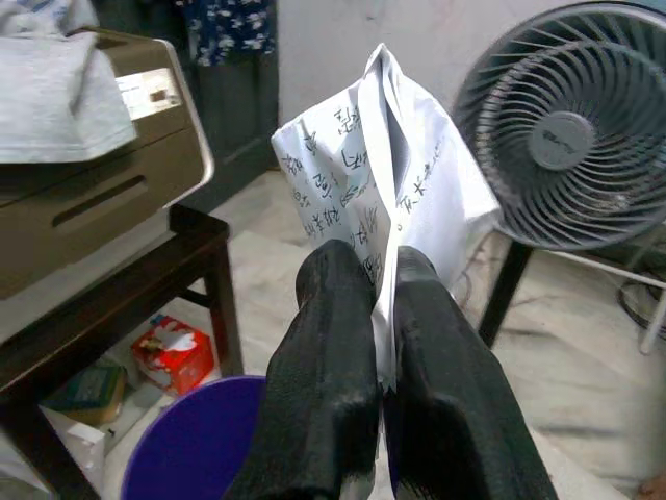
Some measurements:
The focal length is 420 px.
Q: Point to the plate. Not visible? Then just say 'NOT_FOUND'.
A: NOT_FOUND
Q: How far off is the red box from whoever took this picture? Reply in plain English. Not visible? Then just say 'NOT_FOUND'.
A: Around 88.2 centimeters.
Q: Check whether the distance from the camera to the spot at (107, 306) exceeds 35 centimeters.
A: yes
